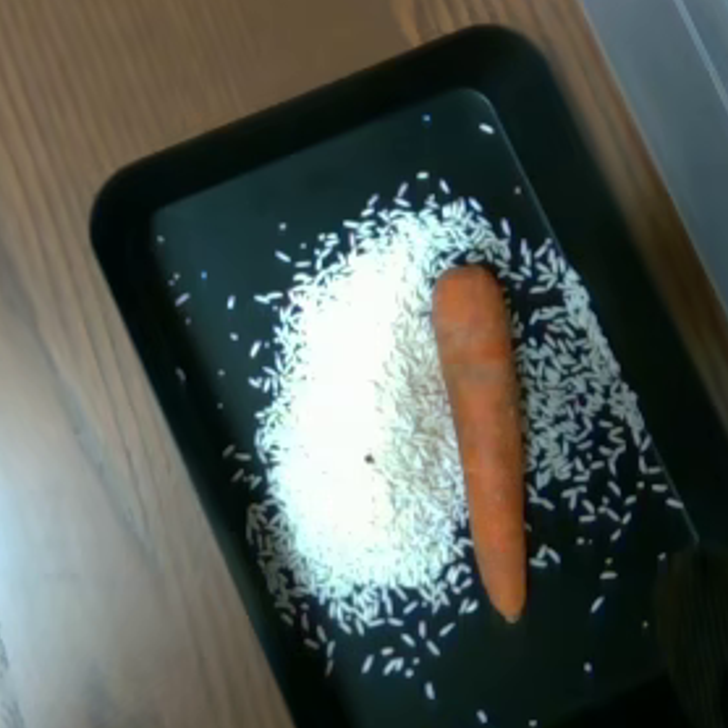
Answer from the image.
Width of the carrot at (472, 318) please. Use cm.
2.5
